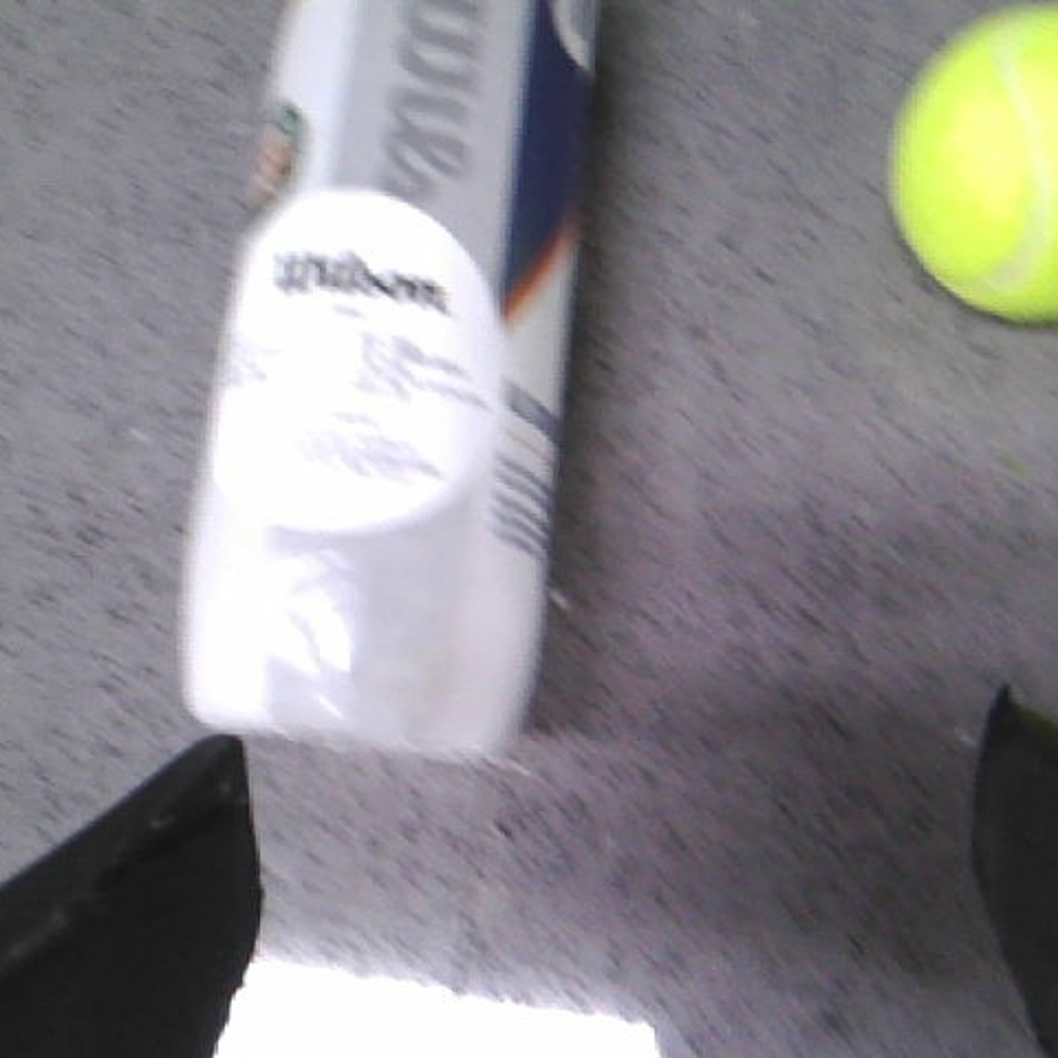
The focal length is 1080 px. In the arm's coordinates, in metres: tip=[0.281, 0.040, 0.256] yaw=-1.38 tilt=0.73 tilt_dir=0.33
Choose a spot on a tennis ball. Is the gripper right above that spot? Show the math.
Tennis ball: at (1050, 144)
Spot straight below the gripper: (694, 856)
Offset right in the picture ≈ 0.086 m
Offset up in the picture ≈ 0.136 m
Picture right, in the arm's axes = (cos(yaw), sin(yaw)) = (cos(-1.38), sin(-1.38)) = (0.190, -0.982)
Picture up, in the arm's axes = (-sin(yaw), cos(yaw)) = (0.982, 0.190)
Move = offset right × picture right + offset up × picture up = 0.086 × (0.190, -0.982) + 0.136 × (0.982, 0.190) = (0.150, -0.059) m
Target = tip + move = (0.281, 0.040) + (0.150, -0.059) = (0.431, -0.019) m
Length of the move = √(0.150² + (-0.059)²) = 0.161 m
Lined up (within 0.02 m)? 0.161 ≥ 0.02, so no
